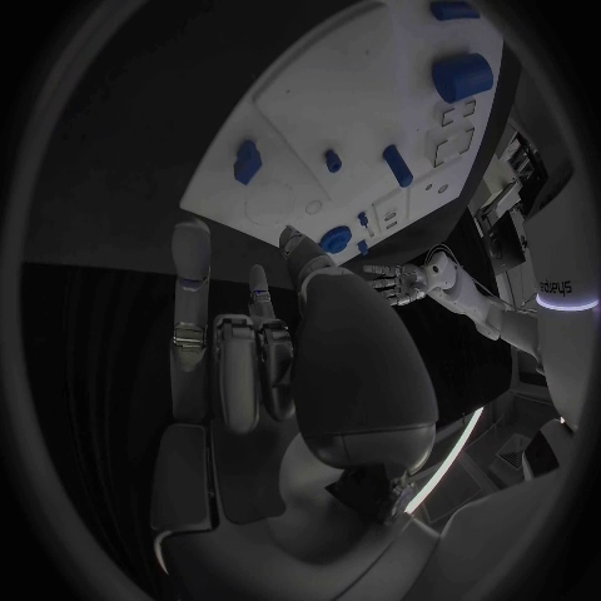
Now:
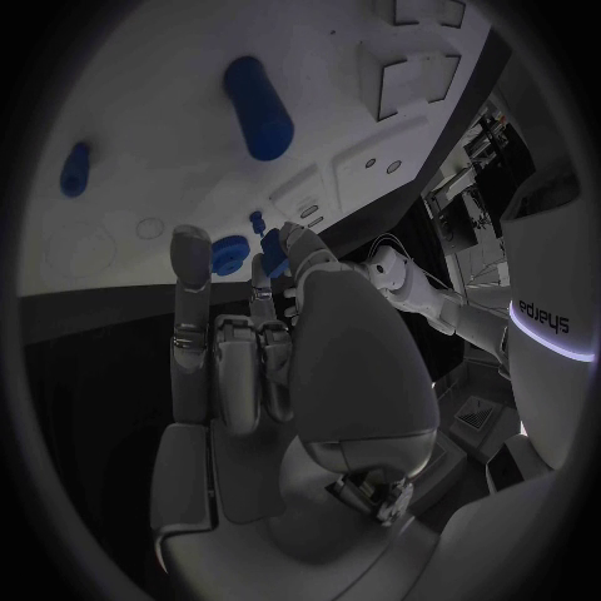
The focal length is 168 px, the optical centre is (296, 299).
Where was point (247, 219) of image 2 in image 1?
[356, 216]
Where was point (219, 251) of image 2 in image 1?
[338, 233]
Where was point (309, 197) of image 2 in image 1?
[393, 206]
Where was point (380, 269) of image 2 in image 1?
[435, 270]
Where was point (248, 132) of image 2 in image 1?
[399, 177]
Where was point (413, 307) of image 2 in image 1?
[462, 307]
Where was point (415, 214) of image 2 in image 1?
[465, 232]
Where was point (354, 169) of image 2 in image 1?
[419, 190]
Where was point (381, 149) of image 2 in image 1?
[435, 179]
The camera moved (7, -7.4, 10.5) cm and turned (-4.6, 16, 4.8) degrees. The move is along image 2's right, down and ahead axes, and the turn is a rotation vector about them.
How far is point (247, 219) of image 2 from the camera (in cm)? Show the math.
Match in image 1: (356, 216)
Lens distortion: too large to triangulate
Depth by eye ≈ 16.8 cm
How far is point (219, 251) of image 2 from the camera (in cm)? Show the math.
Match in image 1: (338, 233)
Lens distortion: too large to triangulate
Depth by eye ≈ 17.1 cm
